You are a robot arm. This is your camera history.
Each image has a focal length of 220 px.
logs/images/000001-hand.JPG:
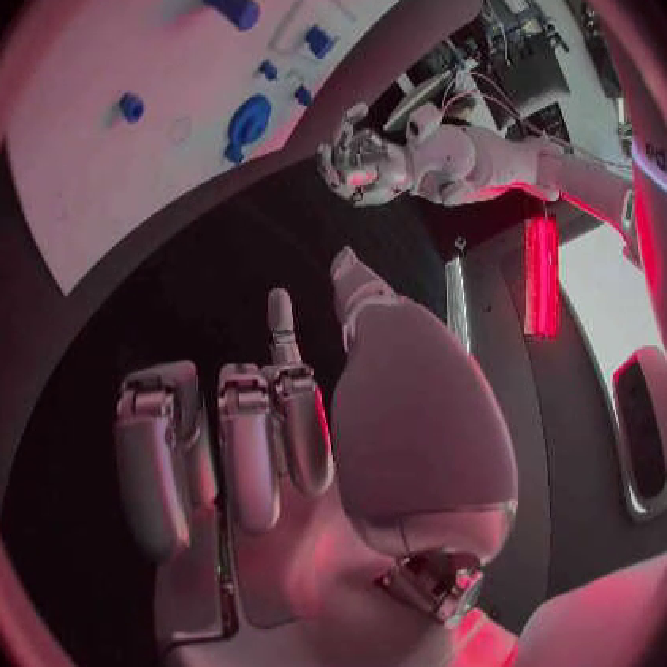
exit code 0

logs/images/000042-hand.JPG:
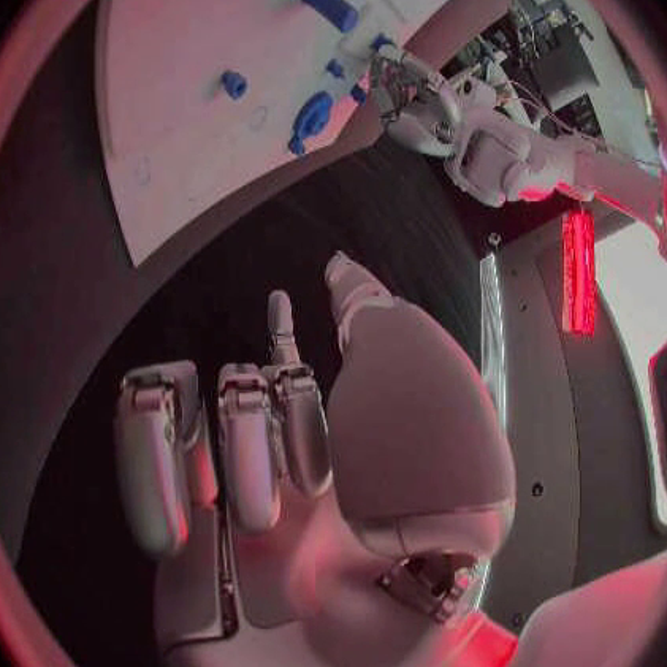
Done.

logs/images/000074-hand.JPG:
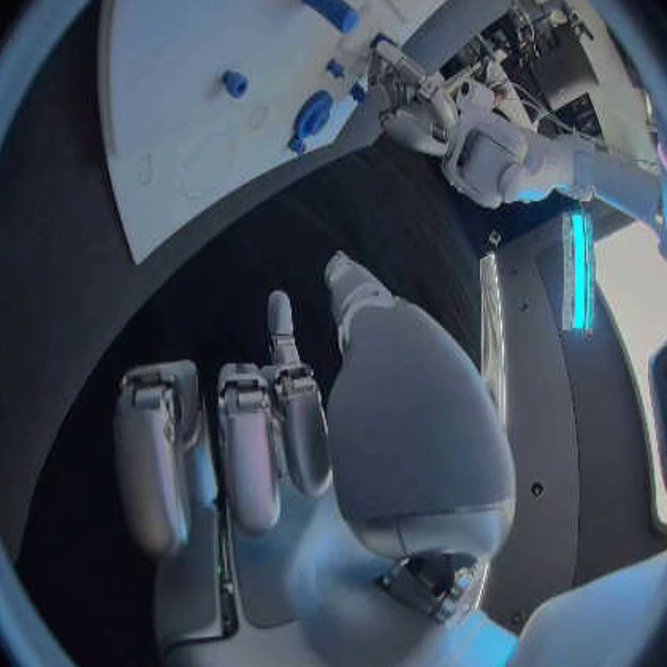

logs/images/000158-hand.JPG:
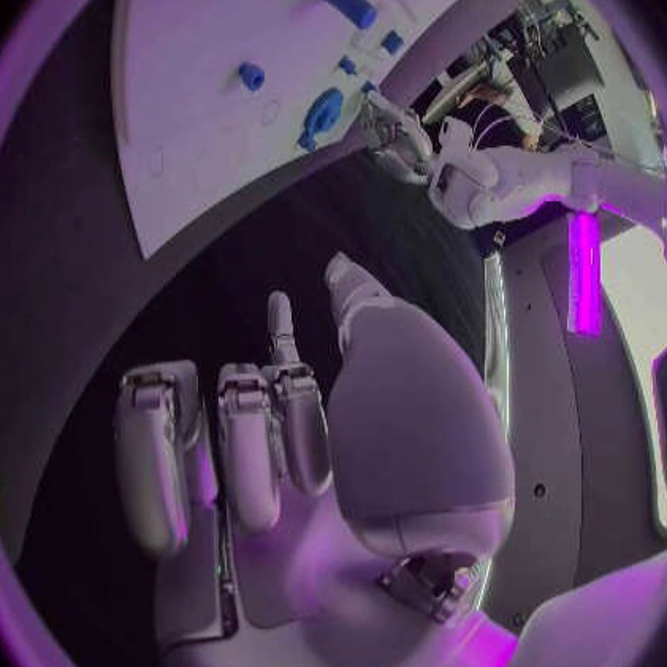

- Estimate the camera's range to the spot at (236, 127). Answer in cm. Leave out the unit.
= 14.2
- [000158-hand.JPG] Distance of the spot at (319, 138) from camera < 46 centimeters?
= Yes.
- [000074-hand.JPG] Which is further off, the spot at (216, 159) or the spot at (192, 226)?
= spot at (192, 226)
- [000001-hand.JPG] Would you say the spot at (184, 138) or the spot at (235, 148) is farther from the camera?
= spot at (235, 148)
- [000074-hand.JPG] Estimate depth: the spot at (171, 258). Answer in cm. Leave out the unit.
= 21.7
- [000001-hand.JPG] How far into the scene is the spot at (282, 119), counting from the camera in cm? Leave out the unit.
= 26.8
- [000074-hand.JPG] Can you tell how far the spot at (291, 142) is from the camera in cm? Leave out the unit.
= 24.7
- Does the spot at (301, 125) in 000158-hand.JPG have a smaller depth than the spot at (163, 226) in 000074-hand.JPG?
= No.
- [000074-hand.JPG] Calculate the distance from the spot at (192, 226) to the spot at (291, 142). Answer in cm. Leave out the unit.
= 15.9
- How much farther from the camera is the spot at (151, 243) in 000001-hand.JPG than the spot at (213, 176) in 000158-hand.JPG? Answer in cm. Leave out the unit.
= 5.4
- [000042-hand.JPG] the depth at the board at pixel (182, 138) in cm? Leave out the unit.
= 10.8
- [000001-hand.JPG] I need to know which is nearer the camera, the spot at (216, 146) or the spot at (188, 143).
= spot at (188, 143)
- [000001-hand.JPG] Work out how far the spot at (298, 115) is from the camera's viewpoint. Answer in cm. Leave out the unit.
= 29.2
